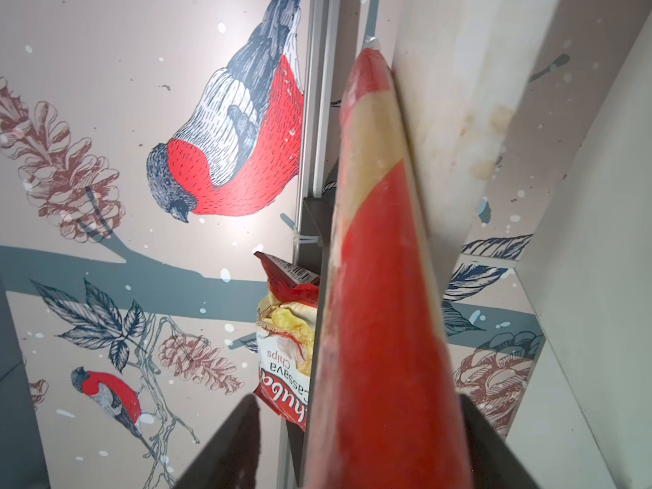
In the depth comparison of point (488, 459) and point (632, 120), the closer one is point (488, 459).
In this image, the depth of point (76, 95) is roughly 49 centimeters.
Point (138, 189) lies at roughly 55 centimeters from the camera.
